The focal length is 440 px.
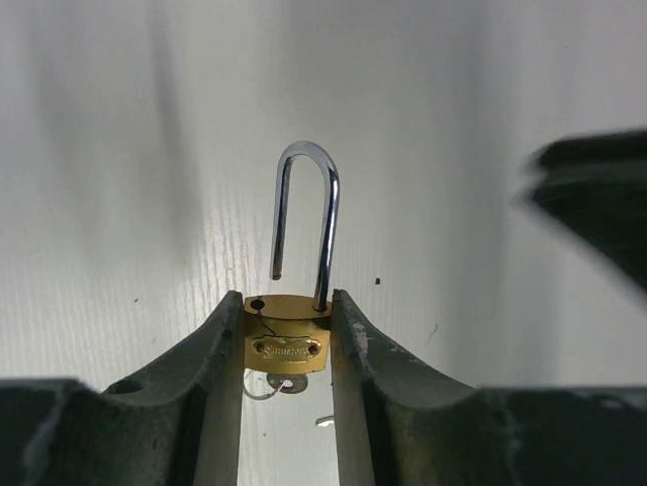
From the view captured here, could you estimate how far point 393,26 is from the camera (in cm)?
26.3

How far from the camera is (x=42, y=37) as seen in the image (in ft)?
0.61

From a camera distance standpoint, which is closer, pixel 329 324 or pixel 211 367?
pixel 211 367

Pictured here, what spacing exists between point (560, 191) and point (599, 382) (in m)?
0.39

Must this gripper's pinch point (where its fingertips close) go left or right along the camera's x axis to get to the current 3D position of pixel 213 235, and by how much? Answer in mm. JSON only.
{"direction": "left", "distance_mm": 49}

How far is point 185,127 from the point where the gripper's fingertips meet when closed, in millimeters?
121

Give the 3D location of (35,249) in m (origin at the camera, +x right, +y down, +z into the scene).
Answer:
(-0.138, 0.003, 0.199)

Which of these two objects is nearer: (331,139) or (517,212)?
(331,139)

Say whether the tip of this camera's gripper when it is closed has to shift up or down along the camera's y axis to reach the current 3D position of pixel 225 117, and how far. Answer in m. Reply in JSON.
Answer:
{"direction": "up", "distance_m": 0.085}

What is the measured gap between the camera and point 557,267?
0.37 metres

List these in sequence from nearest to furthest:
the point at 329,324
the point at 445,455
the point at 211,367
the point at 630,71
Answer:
the point at 445,455, the point at 211,367, the point at 329,324, the point at 630,71

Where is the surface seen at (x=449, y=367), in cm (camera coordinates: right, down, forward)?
(9.3, 9.3, 33.3)

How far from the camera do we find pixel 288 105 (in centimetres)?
24.2

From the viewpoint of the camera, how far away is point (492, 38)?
0.974ft

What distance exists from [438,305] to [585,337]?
0.18m

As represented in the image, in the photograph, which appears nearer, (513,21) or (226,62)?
(226,62)

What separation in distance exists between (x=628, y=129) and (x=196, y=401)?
17.43 inches

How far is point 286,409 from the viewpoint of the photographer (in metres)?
0.08

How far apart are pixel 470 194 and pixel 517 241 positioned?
62 millimetres

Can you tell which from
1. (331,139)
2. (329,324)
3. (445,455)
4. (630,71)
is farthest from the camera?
(630,71)

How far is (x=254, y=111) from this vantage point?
0.768ft

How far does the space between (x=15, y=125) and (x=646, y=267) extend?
0.24 m

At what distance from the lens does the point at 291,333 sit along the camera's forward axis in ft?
0.35

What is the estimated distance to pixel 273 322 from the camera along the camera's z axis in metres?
0.12

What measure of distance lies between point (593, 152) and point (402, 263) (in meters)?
0.18

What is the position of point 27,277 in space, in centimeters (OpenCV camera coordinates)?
(-14.3, 1.7, 20.0)

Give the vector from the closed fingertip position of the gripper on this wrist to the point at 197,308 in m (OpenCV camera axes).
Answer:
(-0.059, 0.017, 0.091)
